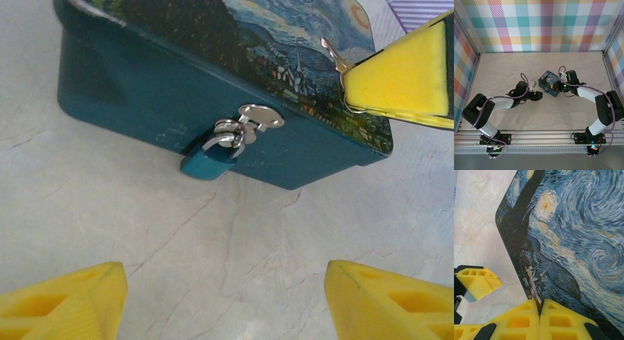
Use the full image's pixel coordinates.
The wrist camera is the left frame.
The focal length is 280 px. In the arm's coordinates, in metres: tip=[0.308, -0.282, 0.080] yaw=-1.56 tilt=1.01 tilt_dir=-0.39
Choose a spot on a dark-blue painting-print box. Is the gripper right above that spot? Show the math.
Dark-blue painting-print box: at (141, 92)
Going straight down, the gripper lands at: (162, 284)
Error right in the picture ≈ -0.032 m
Error up in the picture ≈ 0.075 m
Picture right, in the arm's axes = (cos(yaw), sin(yaw)) = (cos(-1.56), sin(-1.56)) = (0.011, -1.000)
Picture up, in the arm's axes = (-sin(yaw), cos(yaw)) = (1.000, 0.011)
Move = error right · picture right + error up · picture up = -0.032 · (0.011, -1.000) + 0.075 · (1.000, 0.011) = (0.075, 0.033) m
Goal = tip + move = (0.308, -0.282) + (0.075, 0.033) = (0.383, -0.249) m
Length of the move = √(0.075² + 0.033²) = 0.082 m
Lined up (within 0.02 m)? 0.082 ≥ 0.02, so no
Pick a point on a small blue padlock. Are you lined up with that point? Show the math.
Small blue padlock: at (207, 161)
Going straight down, the gripper lands at: (162, 284)
Error right in the picture ≈ 0.013 m
Error up in the picture ≈ 0.063 m
Picture right, in the arm's axes = (cos(yaw), sin(yaw)) = (cos(-1.56), sin(-1.56)) = (0.011, -1.000)
Picture up, in the arm's axes = (-sin(yaw), cos(yaw)) = (1.000, 0.011)
Move = error right · picture right + error up · picture up = 0.013 · (0.011, -1.000) + 0.063 · (1.000, 0.011) = (0.063, -0.012) m
Goal = tip + move = (0.308, -0.282) + (0.063, -0.012) = (0.371, -0.294) m
Length of the move = √(0.063² + (-0.012)²) = 0.064 m
Lined up (within 0.02 m)? 0.064 ≥ 0.02, so no
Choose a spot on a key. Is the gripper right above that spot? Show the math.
Key: at (331, 53)
Going straight down, the gripper lands at: (162, 284)
Error right in the picture ≈ 0.054 m
Error up in the picture ≈ 0.112 m
Picture right, in the arm's axes = (cos(yaw), sin(yaw)) = (cos(-1.56), sin(-1.56)) = (0.011, -1.000)
Picture up, in the arm's axes = (-sin(yaw), cos(yaw)) = (1.000, 0.011)
Move = error right · picture right + error up · picture up = 0.054 · (0.011, -1.000) + 0.112 · (1.000, 0.011) = (0.113, -0.053) m
Goal = tip + move = (0.308, -0.282) + (0.113, -0.053) = (0.421, -0.335) m
Length of the move = √(0.113² + (-0.053)²) = 0.125 m
Lined up (within 0.02 m)? 0.125 ≥ 0.02, so no
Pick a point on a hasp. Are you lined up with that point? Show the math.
Hasp: at (261, 117)
Going straight down, the gripper lands at: (162, 284)
Error right in the picture ≈ 0.018 m
Error up in the picture ≈ 0.068 m
Picture right, in the arm's axes = (cos(yaw), sin(yaw)) = (cos(-1.56), sin(-1.56)) = (0.011, -1.000)
Picture up, in the arm's axes = (-sin(yaw), cos(yaw)) = (1.000, 0.011)
Move = error right · picture right + error up · picture up = 0.018 · (0.011, -1.000) + 0.068 · (1.000, 0.011) = (0.068, -0.017) m
Goal = tip + move = (0.308, -0.282) + (0.068, -0.017) = (0.376, -0.299) m
Length of the move = √(0.068² + (-0.017)²) = 0.070 m
Lined up (within 0.02 m)? 0.070 ≥ 0.02, so no
